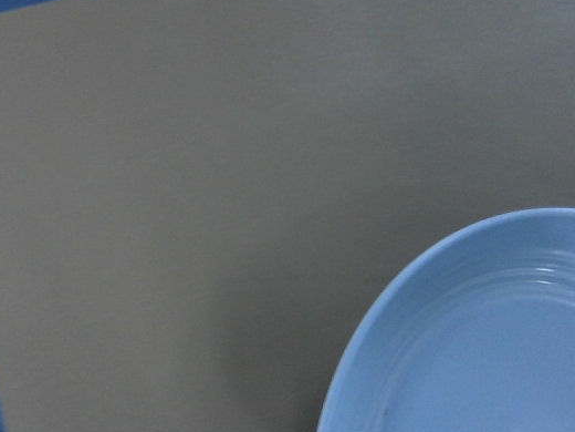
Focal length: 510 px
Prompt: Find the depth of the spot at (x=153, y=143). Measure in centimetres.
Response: Approximately 20.0 centimetres

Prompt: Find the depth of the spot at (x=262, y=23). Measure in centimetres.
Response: Approximately 21.9 centimetres

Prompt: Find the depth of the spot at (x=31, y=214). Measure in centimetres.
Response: Approximately 18.7 centimetres

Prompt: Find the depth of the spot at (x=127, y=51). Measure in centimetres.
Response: Approximately 20.7 centimetres

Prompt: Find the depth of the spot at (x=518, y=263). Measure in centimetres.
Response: Approximately 18.6 centimetres

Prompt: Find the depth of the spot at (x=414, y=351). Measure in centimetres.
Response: Approximately 18.2 centimetres

